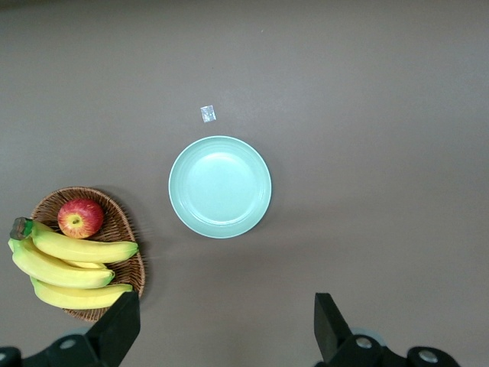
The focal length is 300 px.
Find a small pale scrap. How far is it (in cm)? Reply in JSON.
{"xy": [208, 111], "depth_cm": 57.4}
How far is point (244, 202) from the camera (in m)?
0.587
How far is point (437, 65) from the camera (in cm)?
55.5
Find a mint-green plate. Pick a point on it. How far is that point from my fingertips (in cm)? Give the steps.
Where the fingertips would meet: pixel (228, 298), depth ≈ 16.4 cm
Mint-green plate: pixel (219, 183), depth ≈ 58.4 cm
Ahead = object depth - fingertip depth = 58.4 - 16.4 = 42.0 cm
Right of the fingertips ≈ -4.3 cm
Down from the fingertips ≈ -7.0 cm
Straight-line distance = √(ahead² + right² + down²) = √(42.0² + (-4.3)² + (-7.0)²) = 42.8 cm
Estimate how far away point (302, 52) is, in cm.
55.7
